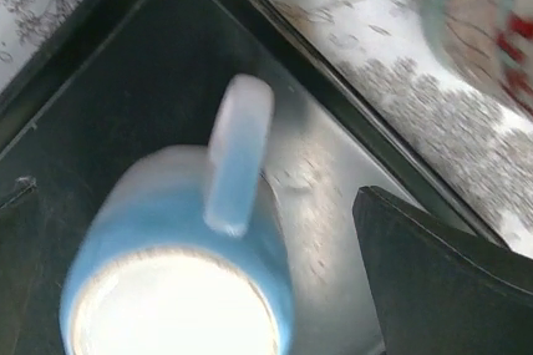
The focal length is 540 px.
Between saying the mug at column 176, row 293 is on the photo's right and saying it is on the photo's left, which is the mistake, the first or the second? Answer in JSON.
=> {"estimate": "the first"}
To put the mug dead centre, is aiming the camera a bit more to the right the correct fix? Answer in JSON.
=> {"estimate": "no"}
